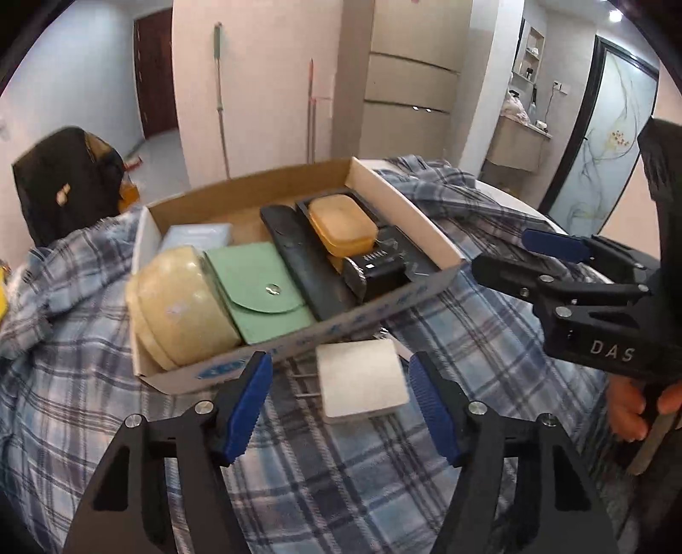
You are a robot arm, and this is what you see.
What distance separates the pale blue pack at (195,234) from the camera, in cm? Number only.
20.6
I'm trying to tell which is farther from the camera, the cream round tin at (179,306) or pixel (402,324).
pixel (402,324)
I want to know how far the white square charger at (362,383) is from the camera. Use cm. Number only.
14.1
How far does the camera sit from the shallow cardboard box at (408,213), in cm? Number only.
23.3
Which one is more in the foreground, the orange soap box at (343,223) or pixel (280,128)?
orange soap box at (343,223)
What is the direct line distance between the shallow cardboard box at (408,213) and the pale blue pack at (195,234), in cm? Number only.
19.7
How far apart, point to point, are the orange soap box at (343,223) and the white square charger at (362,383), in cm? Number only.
12.3
